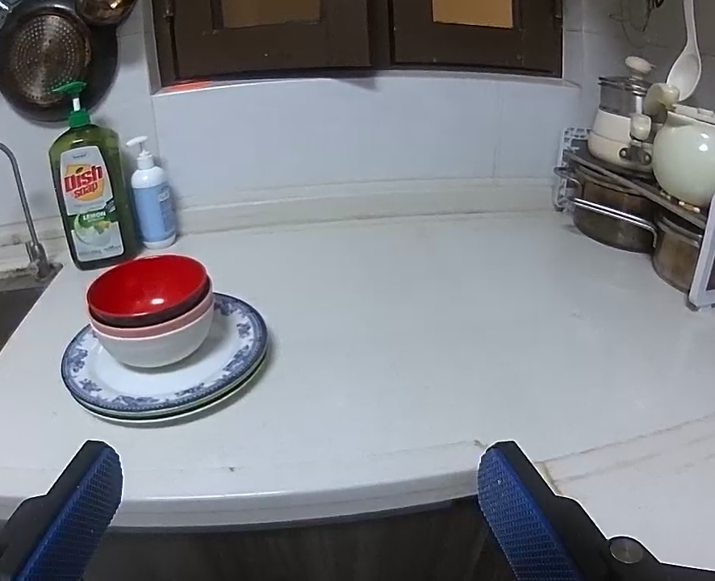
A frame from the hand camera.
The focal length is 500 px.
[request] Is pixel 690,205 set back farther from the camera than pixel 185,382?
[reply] yes
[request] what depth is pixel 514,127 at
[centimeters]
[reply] about 83.7 cm
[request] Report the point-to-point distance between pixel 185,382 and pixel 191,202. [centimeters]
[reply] about 44.9 cm
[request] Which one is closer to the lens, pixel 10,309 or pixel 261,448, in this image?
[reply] pixel 261,448
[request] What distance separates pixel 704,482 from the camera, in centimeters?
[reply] about 32.9 cm
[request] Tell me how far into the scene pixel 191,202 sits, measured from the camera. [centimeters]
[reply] about 80.1 cm
